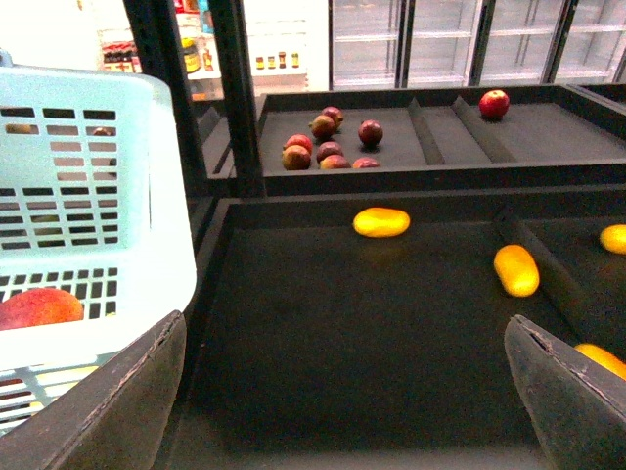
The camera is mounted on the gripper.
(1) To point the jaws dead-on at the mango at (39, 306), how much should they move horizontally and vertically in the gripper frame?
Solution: 231 millimeters to the left, 135 millimeters down
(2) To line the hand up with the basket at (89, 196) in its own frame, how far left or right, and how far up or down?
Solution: 228 millimeters to the left, 83 millimeters down
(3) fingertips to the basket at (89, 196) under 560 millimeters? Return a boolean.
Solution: true
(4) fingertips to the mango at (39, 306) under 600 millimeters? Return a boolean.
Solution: true
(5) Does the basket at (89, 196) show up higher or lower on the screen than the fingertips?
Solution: higher
